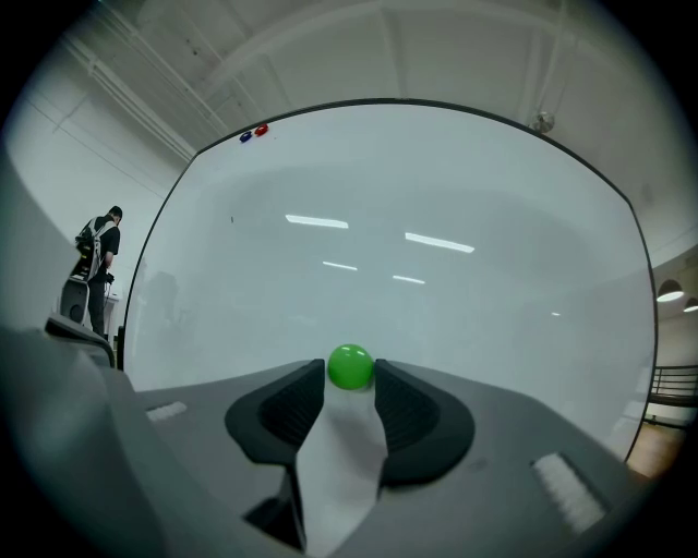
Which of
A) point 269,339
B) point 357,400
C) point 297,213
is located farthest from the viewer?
point 297,213

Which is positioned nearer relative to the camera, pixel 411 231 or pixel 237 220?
pixel 411 231

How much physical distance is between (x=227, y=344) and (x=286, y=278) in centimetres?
8.5

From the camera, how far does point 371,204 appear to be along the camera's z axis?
0.130 m

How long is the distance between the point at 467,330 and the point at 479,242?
0.065 m

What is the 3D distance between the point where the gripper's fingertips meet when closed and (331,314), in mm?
29

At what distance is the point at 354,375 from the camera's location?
0.342 feet

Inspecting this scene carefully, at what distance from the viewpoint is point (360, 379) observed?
4.11 inches

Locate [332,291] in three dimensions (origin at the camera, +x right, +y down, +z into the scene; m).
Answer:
(-0.013, 0.009, 0.116)

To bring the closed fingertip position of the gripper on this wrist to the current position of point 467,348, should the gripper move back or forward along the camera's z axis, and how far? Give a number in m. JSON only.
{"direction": "back", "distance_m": 0.018}

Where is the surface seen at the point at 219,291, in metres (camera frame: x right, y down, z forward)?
(-0.131, 0.013, 0.140)

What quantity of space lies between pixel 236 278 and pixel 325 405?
134mm

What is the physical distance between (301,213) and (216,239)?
11.8 cm

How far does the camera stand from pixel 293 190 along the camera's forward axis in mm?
154

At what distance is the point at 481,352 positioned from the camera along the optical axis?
8.5 cm

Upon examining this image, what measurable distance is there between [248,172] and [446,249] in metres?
0.263

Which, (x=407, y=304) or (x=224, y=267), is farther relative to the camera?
(x=224, y=267)

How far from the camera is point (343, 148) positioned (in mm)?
159

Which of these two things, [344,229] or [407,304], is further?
[344,229]

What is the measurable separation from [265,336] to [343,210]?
120 mm

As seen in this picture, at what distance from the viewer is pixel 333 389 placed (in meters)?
0.098

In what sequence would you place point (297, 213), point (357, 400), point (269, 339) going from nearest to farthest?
point (357, 400) < point (269, 339) < point (297, 213)

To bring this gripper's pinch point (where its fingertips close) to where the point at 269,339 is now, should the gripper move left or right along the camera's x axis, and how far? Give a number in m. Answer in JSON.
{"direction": "left", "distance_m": 0.055}

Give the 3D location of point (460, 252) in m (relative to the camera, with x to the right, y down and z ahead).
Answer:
(0.079, -0.019, 0.105)

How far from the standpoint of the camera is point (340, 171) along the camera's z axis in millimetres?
148

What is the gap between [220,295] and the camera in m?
0.138

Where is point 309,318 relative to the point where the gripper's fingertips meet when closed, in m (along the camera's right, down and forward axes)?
(-0.022, -0.024, 0.008)
